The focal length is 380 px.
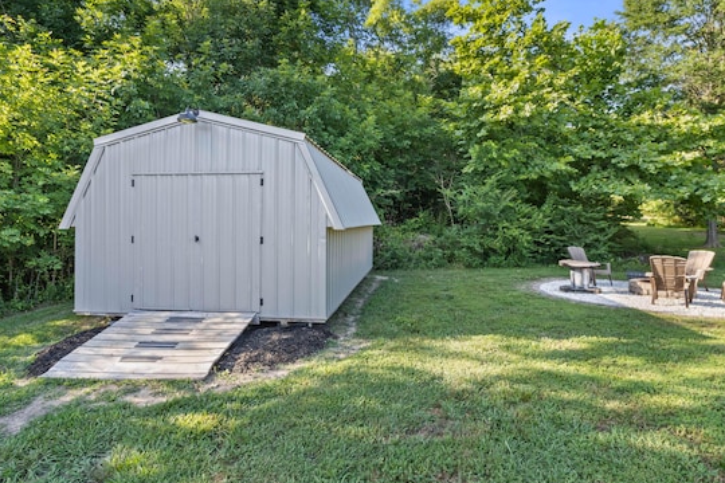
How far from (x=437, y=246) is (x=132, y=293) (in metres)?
8.48

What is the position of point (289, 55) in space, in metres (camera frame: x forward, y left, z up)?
(14.63, 2.88, 7.33)

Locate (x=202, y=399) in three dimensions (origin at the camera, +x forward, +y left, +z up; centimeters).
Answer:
(306, 129, -127)

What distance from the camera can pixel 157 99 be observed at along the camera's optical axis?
10.2 metres

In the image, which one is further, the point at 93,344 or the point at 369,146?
the point at 369,146

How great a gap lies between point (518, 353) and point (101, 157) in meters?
5.85

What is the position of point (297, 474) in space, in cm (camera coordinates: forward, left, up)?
(215, 37, -131)

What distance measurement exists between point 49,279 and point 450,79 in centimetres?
1638

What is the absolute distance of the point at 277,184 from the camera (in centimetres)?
484

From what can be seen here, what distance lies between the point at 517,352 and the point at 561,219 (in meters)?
9.01

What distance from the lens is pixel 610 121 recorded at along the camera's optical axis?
11.7 m

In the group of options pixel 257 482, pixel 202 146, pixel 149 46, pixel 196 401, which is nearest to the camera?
pixel 257 482

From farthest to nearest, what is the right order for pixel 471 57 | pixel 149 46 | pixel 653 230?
pixel 653 230
pixel 471 57
pixel 149 46

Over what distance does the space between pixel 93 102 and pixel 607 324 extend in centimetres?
998

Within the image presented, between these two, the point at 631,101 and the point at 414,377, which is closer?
the point at 414,377

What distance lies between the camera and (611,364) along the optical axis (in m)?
3.79

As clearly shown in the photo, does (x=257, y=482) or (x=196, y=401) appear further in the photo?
(x=196, y=401)

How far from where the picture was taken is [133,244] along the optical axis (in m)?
5.13

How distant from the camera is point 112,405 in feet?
9.67

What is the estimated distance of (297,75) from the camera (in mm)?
12345

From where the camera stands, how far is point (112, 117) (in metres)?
8.26

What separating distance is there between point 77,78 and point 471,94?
10.6 m

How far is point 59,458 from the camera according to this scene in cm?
231
